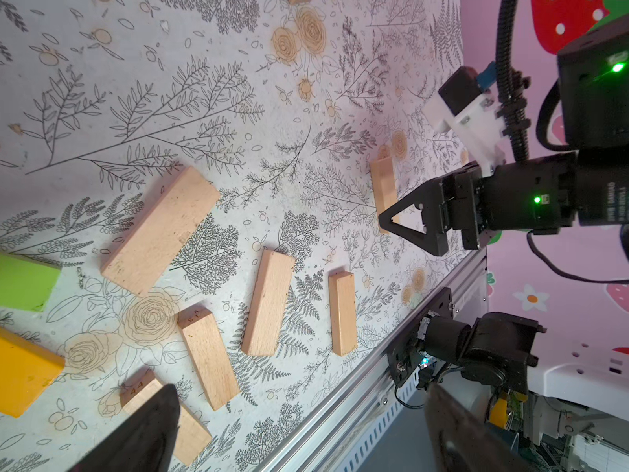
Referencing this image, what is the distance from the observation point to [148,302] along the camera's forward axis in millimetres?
186

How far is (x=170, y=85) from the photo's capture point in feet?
0.619

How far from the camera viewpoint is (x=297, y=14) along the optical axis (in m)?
0.256

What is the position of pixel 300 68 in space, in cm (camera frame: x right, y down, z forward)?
(-1.4, -15.2, 26.2)

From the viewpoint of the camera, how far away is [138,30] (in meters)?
0.175

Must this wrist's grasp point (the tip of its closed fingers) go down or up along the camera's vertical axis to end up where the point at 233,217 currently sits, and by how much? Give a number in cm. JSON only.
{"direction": "up", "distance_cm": 6.8}

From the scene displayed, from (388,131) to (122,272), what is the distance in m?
0.332

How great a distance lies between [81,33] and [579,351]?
1.753 ft

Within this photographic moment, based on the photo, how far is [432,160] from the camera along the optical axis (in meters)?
0.444

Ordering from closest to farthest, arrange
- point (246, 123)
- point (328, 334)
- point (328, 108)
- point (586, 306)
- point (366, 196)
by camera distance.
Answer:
point (246, 123) → point (328, 108) → point (328, 334) → point (366, 196) → point (586, 306)

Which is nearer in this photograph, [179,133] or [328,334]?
[179,133]

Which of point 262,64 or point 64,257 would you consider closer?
point 64,257

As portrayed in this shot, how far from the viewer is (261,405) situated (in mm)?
253

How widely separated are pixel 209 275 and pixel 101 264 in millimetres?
72

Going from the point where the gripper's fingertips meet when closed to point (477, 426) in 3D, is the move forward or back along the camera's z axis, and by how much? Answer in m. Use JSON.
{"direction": "back", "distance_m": 0.022}

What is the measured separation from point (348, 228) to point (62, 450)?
294 millimetres

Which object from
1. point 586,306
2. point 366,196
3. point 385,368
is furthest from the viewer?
point 586,306

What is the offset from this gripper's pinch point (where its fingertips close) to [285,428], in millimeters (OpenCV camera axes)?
(-28, 139, 181)

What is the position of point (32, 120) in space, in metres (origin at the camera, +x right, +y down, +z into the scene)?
(-0.159, -0.061, 0.144)

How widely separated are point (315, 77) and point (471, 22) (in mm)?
404

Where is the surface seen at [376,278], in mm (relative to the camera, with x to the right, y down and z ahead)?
(84, 55, 363)

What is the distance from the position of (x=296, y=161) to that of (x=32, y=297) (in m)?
0.212

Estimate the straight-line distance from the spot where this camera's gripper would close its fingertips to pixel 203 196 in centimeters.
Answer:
15.2

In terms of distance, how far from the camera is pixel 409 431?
1.455 ft

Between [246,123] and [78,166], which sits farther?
[246,123]

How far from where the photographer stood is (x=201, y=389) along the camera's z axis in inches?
8.41

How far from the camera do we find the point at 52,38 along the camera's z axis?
0.148 m
